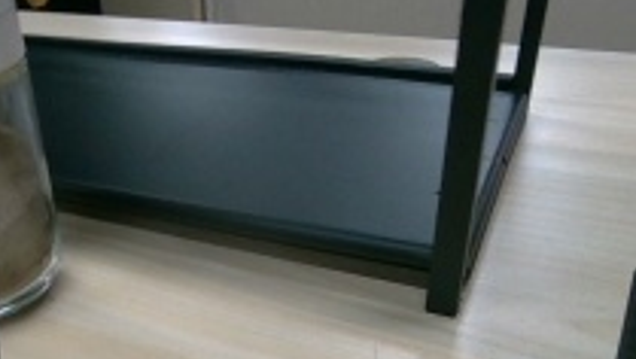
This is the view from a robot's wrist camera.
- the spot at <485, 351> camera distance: 25.7 cm
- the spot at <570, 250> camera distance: 32.8 cm
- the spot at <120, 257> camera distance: 30.8 cm
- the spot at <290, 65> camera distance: 54.6 cm
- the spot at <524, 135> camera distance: 46.5 cm
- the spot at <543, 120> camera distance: 49.4 cm
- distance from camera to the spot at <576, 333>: 27.1 cm
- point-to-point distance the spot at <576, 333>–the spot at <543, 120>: 25.1 cm
